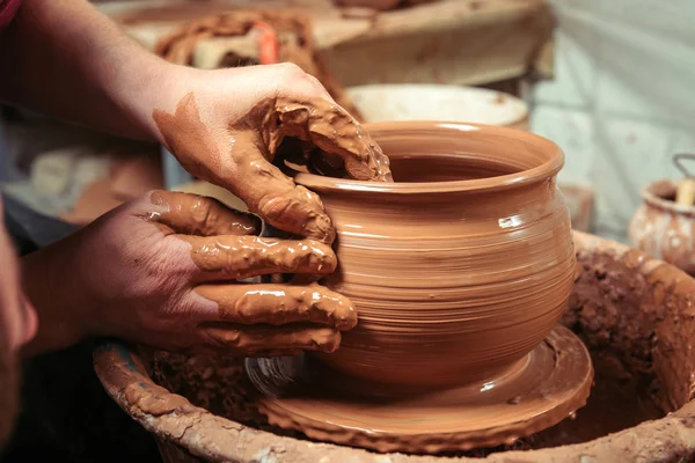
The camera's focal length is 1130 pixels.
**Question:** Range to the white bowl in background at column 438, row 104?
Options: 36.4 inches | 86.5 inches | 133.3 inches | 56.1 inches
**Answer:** 56.1 inches

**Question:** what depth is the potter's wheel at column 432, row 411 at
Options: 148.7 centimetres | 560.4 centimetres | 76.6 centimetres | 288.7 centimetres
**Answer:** 76.6 centimetres

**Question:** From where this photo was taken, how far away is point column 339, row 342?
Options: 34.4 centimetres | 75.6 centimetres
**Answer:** 75.6 centimetres

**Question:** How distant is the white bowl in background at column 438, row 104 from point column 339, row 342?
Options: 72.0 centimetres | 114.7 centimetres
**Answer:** 72.0 centimetres

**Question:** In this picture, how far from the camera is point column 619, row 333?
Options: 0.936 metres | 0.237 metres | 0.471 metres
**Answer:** 0.936 metres

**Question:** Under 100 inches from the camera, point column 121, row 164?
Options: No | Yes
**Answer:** Yes

